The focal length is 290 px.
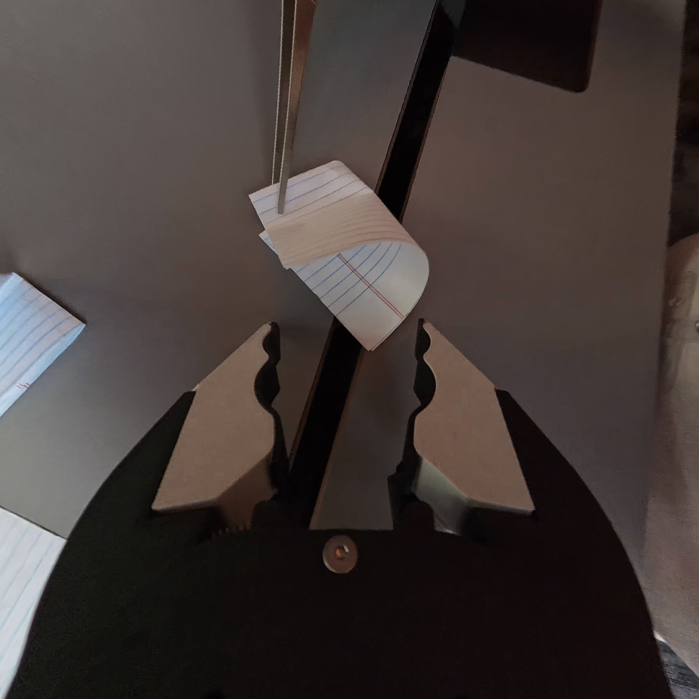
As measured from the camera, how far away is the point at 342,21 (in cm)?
20.1

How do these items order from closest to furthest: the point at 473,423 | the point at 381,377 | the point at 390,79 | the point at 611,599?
the point at 611,599
the point at 473,423
the point at 381,377
the point at 390,79

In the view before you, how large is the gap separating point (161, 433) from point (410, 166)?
19.3cm

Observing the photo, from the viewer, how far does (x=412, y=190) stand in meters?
0.177

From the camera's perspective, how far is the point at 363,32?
200 millimetres

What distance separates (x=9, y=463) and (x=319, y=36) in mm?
302

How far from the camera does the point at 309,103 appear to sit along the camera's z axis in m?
0.186

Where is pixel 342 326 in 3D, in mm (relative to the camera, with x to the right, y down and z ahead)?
(-4, -13, 160)

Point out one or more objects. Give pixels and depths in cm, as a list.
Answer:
- curled lined paper (340,257): 16.4 cm
- desk (132,189): 16.6 cm

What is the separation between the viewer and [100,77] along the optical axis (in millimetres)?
179

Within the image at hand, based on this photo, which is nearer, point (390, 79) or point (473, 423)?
point (473, 423)

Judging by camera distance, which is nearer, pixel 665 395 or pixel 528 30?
pixel 665 395

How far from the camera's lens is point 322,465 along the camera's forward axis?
0.145 metres

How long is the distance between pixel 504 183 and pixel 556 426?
0.483 feet

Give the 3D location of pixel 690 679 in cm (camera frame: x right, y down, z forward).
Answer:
(95.9, 92.7, 82.4)

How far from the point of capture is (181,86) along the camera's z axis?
7.16 inches

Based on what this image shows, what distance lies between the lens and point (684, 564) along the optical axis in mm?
142

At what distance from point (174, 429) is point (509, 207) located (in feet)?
0.679
